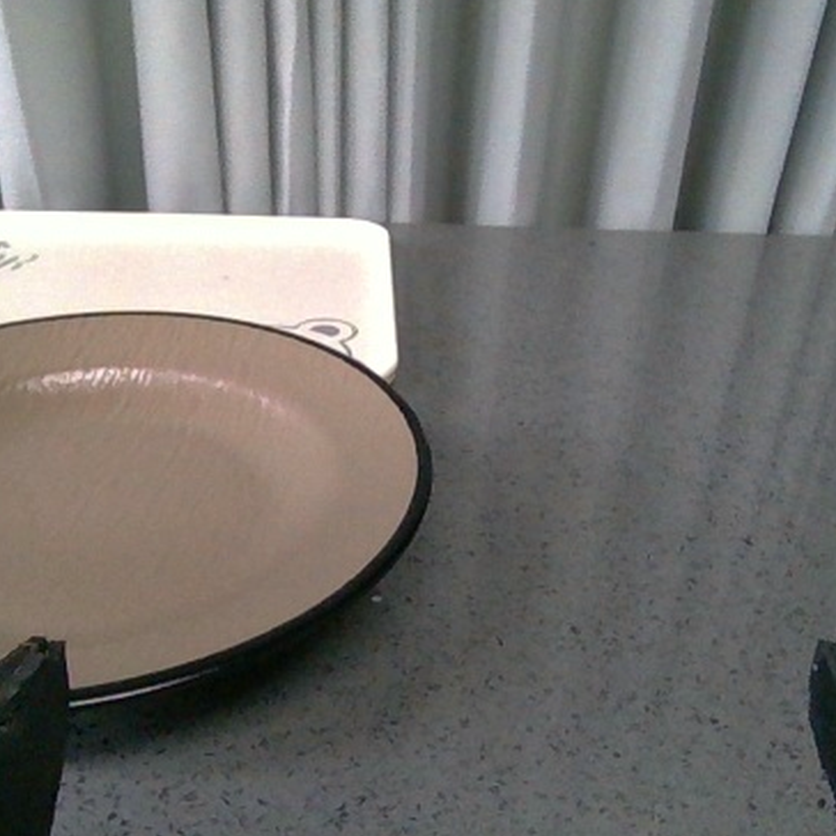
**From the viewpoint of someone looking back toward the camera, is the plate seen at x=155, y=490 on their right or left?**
right

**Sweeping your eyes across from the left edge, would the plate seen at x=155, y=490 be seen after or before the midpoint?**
before

